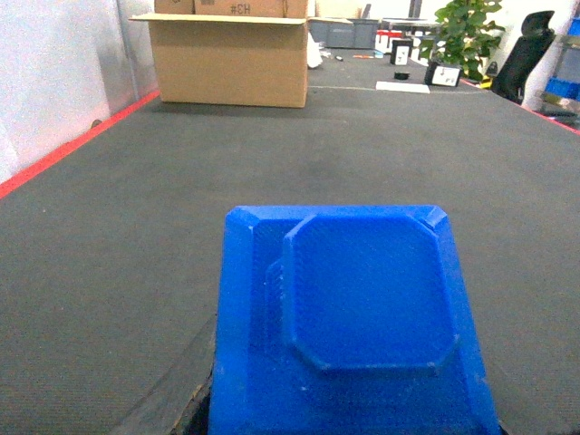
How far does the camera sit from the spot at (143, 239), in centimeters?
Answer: 51.0
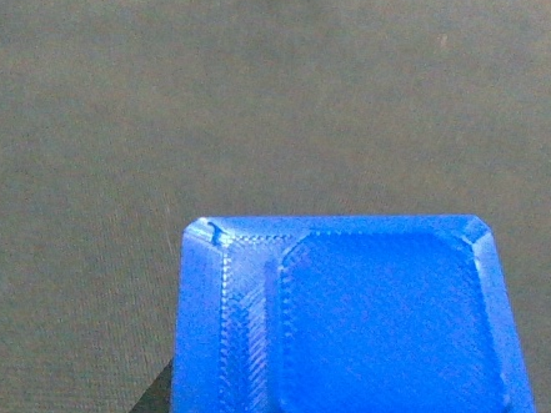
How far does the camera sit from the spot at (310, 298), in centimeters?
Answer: 6.2
